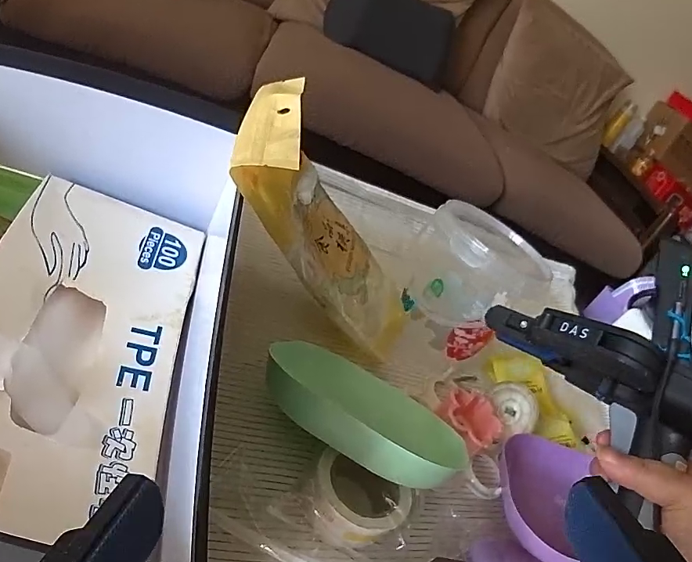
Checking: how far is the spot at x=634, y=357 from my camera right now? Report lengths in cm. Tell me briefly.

The z-distance from the camera to the spot at x=634, y=357 is 23.0 centimetres.

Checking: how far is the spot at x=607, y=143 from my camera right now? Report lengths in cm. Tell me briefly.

The z-distance from the camera to the spot at x=607, y=143 is 175.5 centimetres.

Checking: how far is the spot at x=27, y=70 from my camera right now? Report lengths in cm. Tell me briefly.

The z-distance from the camera to the spot at x=27, y=70 is 25.1 centimetres.

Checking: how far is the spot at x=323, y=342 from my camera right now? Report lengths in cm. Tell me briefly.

The z-distance from the camera to the spot at x=323, y=342 is 35.3 centimetres.

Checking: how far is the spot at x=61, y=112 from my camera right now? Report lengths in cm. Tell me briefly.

The z-distance from the camera to the spot at x=61, y=112 is 27.7 centimetres.

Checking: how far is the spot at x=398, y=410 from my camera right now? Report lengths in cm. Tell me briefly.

The z-distance from the camera to the spot at x=398, y=410 is 28.1 centimetres.

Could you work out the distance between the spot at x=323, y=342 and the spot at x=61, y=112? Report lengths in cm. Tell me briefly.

Between the spot at x=323, y=342 and the spot at x=61, y=112, the distance is 25.5 centimetres.

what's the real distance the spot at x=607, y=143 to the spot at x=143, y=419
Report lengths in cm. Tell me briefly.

The real-world distance between the spot at x=607, y=143 and the spot at x=143, y=419 is approximately 204.8 centimetres.

